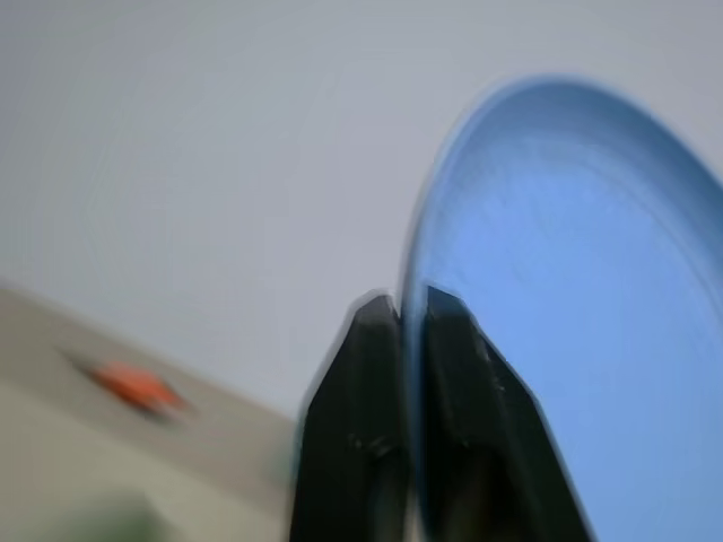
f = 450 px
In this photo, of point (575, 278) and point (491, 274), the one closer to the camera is point (491, 274).
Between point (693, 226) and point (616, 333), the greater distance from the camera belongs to point (693, 226).
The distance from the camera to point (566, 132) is 0.154 m.
